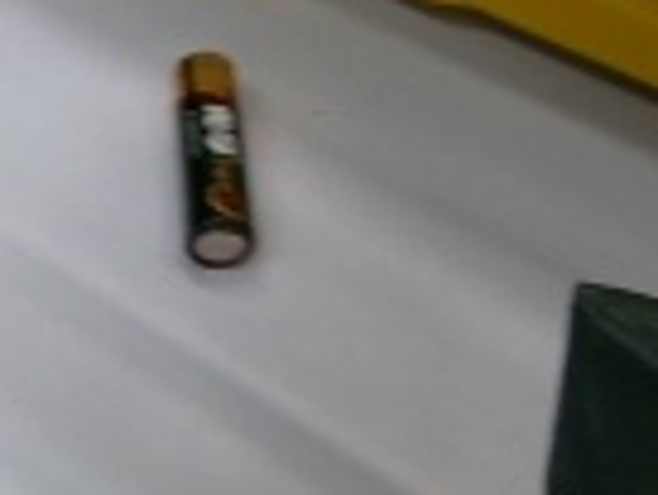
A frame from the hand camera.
viewer distance to the point at (74,7) - 25 centimetres
viewer distance to the battery at pixel (218,160) - 21 centimetres
viewer distance to the point at (597,165) - 23 centimetres
viewer distance to the point at (74,487) - 17 centimetres
